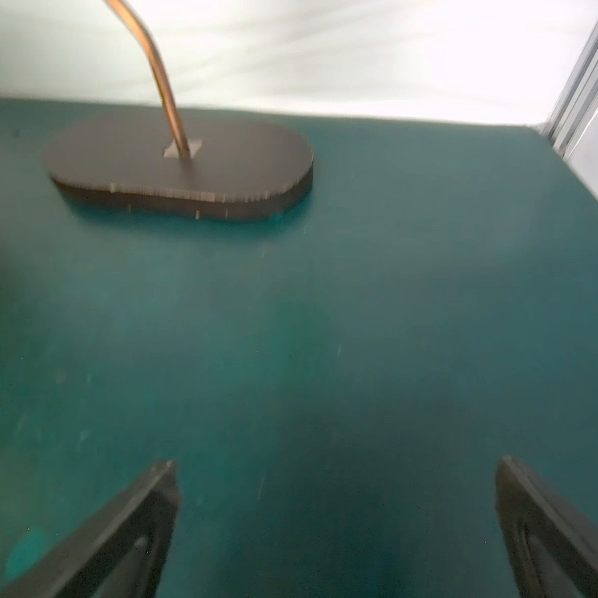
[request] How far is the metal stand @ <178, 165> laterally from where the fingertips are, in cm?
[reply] Left 12.5 centimetres.
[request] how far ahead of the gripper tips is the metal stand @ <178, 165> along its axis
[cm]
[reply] 22.6 centimetres.
